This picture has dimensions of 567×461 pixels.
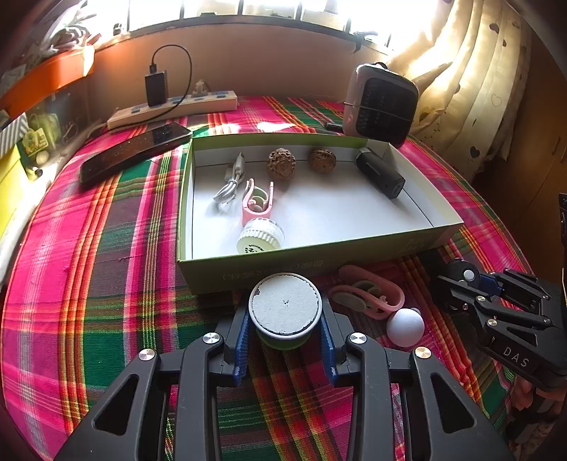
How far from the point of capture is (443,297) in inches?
5.14

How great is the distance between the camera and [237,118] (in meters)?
0.307

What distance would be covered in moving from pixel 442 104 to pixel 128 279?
2.576 feet

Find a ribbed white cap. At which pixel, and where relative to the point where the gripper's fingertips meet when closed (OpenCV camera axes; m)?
[261, 237], offset (-0.012, -0.037, -0.009)

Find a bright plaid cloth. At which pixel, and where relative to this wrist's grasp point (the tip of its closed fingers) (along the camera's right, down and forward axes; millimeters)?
(106, 284), offset (-125, -4, -15)

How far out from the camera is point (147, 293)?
0.390 feet

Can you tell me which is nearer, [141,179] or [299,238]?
[299,238]

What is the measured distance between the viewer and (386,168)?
208 millimetres

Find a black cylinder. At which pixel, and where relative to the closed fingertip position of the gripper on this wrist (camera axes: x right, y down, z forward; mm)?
(379,173), offset (103, -107, 80)

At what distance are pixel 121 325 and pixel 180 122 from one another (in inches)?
12.71

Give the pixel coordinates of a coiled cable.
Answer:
(230, 181)

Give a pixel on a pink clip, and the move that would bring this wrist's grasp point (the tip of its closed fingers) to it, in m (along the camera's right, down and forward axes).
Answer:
(258,202), offset (-0.019, -0.065, 0.037)

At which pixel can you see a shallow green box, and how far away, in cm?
[305,264], 12.5 cm

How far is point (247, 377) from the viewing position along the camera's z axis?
0.099 metres

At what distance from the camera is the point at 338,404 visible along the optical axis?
0.305 feet

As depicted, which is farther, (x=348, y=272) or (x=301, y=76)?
(x=301, y=76)

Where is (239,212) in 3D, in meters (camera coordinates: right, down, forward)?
(-0.035, -0.023, 0.171)

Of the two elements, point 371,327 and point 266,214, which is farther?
point 266,214

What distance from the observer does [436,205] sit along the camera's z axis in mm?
189

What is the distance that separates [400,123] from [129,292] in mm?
389

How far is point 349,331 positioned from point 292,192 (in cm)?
14.1

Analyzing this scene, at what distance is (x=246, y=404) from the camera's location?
3.51 inches

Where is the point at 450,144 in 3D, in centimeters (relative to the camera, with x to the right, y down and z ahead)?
(57.8, -33.3, 53.6)
